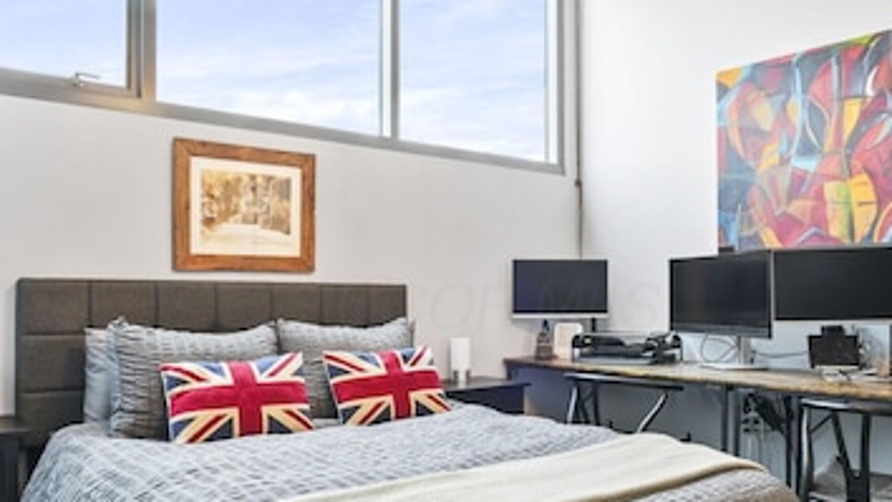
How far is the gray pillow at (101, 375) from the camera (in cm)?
286.9
